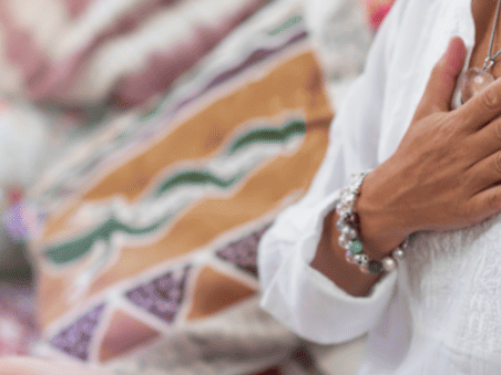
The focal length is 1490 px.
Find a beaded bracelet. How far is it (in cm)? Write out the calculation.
Pixel: (355, 233)
Endpoints: (341, 189), (380, 277)
Size in the image = √((380 - 341)² + (277 - 189)²) = 96 px
True size ≈ 6.9 cm
Distance = focal length · true size / size in the image = 1490 · 6.9 / 96 = 107.1 cm
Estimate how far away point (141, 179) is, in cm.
152.8
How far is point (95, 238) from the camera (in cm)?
150.2
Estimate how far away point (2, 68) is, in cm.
171.1
